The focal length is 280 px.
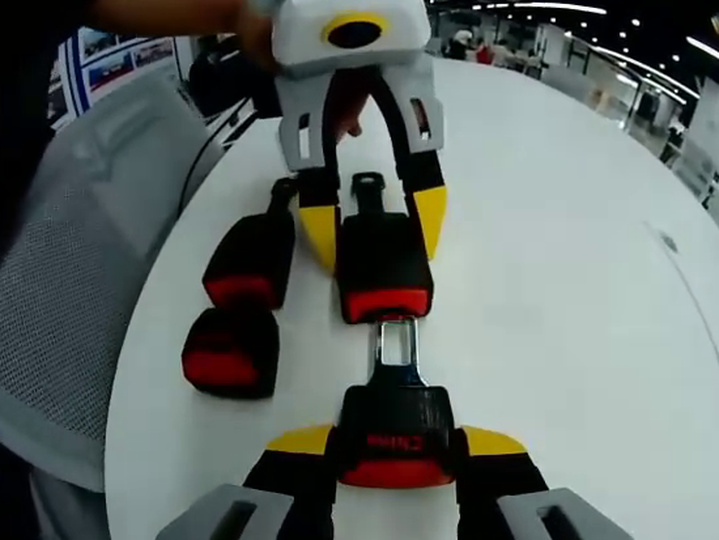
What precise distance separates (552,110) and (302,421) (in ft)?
2.823

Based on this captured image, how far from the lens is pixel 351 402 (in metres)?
0.112

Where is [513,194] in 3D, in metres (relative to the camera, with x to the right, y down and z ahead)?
(0.155, -0.082, 0.248)

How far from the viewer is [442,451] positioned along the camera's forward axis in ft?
0.287

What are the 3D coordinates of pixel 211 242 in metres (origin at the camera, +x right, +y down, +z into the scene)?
(-0.135, -0.027, 0.227)

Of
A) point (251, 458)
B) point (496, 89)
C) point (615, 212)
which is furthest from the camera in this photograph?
point (496, 89)

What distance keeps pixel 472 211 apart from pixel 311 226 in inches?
5.73

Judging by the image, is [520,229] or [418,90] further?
[520,229]

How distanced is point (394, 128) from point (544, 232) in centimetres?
16.3

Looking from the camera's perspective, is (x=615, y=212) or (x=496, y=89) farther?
(x=496, y=89)

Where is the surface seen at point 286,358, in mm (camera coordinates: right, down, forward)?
(-43, 51, 153)

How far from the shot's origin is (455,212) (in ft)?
0.750

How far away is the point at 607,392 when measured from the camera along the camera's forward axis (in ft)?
0.375

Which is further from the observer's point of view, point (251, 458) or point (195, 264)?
point (195, 264)

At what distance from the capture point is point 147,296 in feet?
0.636

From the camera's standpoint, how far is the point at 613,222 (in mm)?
223

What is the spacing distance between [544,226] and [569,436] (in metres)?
0.184

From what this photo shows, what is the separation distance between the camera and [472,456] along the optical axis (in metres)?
0.069

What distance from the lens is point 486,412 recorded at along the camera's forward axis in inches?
4.86

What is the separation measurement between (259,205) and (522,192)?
26.7 centimetres

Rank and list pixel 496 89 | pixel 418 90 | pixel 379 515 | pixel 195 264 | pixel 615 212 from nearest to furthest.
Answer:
pixel 379 515, pixel 418 90, pixel 195 264, pixel 615 212, pixel 496 89

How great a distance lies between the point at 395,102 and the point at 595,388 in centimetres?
22.0

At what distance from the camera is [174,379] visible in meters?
0.146
